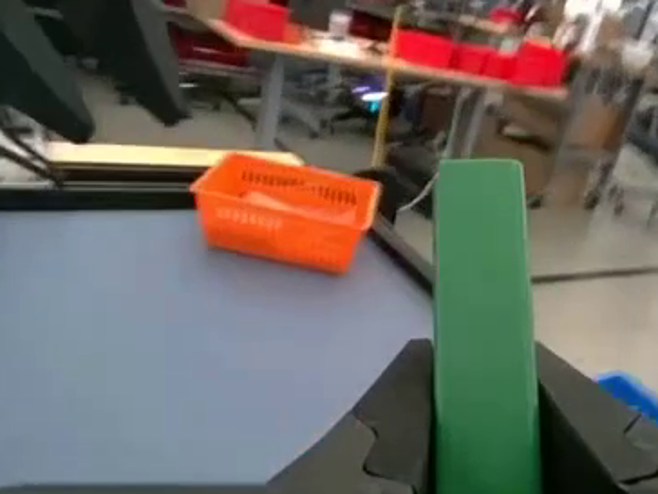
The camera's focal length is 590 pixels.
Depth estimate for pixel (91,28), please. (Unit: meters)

0.222m

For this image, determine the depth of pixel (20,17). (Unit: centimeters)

18.4cm

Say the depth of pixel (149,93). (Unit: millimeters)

212mm

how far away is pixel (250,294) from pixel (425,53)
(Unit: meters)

2.345m

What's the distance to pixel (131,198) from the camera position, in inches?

22.5in

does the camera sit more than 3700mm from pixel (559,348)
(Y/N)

N

